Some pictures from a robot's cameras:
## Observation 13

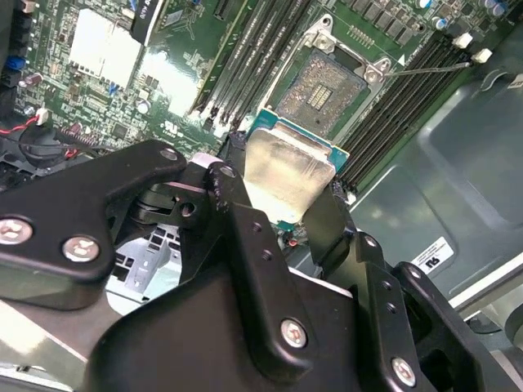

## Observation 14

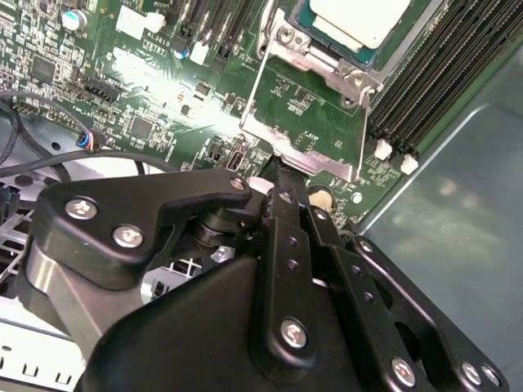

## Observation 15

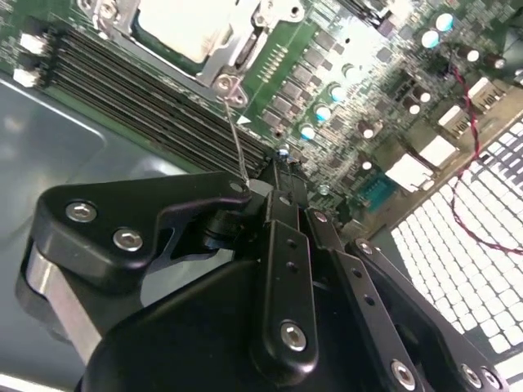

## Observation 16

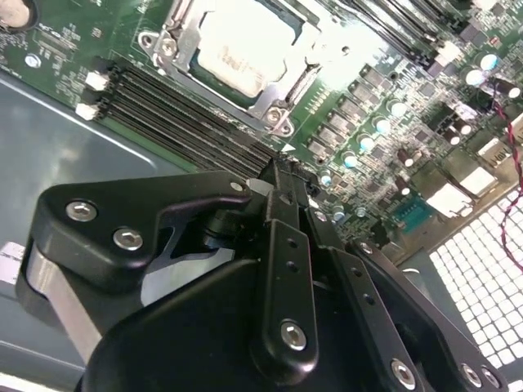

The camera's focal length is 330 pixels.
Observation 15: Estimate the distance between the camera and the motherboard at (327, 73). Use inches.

Roughly 7.2 inches.

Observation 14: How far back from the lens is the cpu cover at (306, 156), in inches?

Roughly 8.0 inches.

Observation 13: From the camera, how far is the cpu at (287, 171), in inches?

Roughly 5.7 inches.

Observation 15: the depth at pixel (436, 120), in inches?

Roughly 7.2 inches.

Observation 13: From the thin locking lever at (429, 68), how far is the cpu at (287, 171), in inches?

Roughly 6.7 inches.

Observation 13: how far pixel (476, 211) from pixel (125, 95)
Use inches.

Roughly 10.6 inches.

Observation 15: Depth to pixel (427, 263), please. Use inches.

Roughly 6.5 inches.

